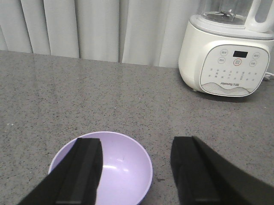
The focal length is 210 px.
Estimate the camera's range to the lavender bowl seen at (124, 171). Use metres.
0.325 metres
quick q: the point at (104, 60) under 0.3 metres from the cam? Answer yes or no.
no
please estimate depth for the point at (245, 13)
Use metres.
0.514 metres
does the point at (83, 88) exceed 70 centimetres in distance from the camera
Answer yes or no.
no
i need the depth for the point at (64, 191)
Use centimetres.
7.4 centimetres
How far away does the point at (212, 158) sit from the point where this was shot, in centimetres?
8.8 centimetres
